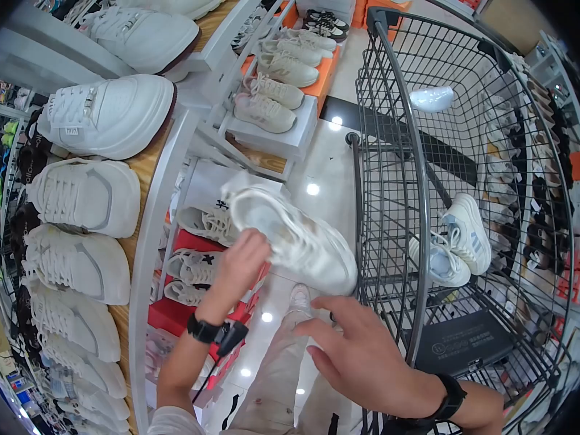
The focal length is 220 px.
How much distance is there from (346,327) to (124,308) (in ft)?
0.95

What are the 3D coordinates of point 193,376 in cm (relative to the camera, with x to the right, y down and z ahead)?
(-15.9, 26.8, 27.8)

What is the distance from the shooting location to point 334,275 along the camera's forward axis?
344 mm

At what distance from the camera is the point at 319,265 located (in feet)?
1.12

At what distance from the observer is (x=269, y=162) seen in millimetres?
982

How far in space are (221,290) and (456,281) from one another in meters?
0.57

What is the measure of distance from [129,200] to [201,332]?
0.22 metres

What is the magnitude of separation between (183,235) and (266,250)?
0.43 meters

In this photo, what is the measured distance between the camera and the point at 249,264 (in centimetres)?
30.0

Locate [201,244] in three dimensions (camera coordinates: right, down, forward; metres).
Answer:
(-0.272, 0.083, 0.643)

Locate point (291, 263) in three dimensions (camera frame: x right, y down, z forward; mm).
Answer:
(2, 69, 330)

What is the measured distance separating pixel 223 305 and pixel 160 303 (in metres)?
0.49

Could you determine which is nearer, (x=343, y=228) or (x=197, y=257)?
(x=197, y=257)

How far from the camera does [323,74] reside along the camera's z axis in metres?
0.73

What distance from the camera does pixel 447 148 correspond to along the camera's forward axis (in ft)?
3.00

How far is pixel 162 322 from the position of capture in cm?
56.9

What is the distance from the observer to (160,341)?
19.57 inches

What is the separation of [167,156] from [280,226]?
212 mm

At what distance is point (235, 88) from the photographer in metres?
0.74
